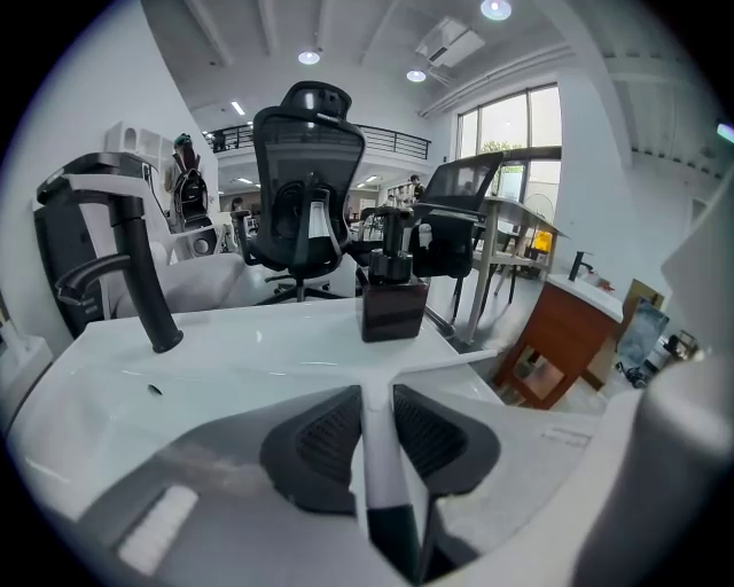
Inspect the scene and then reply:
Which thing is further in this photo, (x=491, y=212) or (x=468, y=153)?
(x=468, y=153)

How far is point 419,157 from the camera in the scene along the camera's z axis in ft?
14.404

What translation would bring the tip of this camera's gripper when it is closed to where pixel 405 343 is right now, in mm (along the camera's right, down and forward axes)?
(29, -4, 71)

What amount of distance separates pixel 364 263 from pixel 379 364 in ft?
1.790

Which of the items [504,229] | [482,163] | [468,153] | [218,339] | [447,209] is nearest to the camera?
[218,339]

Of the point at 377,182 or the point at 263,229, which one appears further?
the point at 377,182

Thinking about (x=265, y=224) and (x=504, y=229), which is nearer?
(x=265, y=224)

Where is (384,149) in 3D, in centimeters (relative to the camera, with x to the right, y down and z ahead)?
(38.5, -432.3, 412.1)

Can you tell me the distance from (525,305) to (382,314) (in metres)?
2.073

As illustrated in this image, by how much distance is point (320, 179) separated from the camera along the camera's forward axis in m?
0.646

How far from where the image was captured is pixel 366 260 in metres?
0.654

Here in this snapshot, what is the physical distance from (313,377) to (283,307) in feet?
0.405

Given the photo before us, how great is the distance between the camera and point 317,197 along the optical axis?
2.138 feet

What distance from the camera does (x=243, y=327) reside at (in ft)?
0.541

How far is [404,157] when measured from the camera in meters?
4.323

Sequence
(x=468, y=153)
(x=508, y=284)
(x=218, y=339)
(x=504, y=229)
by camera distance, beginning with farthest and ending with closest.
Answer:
(x=468, y=153) → (x=508, y=284) → (x=504, y=229) → (x=218, y=339)

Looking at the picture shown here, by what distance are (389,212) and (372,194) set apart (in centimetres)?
590.4

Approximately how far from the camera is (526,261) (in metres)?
1.134

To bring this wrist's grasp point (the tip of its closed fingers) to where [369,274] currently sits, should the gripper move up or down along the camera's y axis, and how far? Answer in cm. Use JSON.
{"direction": "up", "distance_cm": 7.6}

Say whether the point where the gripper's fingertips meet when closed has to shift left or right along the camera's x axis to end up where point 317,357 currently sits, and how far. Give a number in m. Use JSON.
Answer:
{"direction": "left", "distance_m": 0.057}

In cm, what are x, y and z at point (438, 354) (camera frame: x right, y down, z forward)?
(6.6, 5.6, 16.0)

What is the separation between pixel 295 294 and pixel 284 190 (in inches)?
23.74

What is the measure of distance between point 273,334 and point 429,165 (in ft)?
21.011

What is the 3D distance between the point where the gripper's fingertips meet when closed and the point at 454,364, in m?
0.080

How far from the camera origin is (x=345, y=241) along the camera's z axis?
856 millimetres

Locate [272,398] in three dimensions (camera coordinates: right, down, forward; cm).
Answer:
(-8.1, 8.2, 11.9)

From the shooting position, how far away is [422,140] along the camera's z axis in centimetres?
414.1
